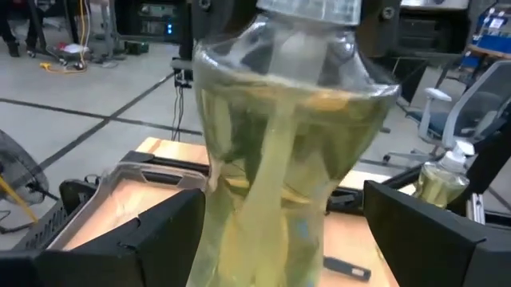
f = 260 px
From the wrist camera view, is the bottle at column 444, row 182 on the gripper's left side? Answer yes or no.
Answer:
No
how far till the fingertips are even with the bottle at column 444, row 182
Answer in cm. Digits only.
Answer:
24.3
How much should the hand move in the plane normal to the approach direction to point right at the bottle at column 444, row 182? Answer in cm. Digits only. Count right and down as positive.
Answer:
(26.6, 12.4)
